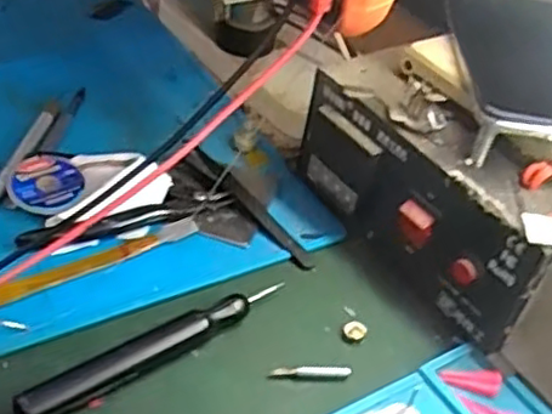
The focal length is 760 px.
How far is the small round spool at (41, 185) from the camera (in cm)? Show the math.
Opposite edges: (6, 186), (85, 186)
Real size ≈ 4.6 cm
Size in the image = 85 - 6 = 79 px
Distance = focal length · real size / size in the image = 760 · 4.6 / 79 = 44.3 cm
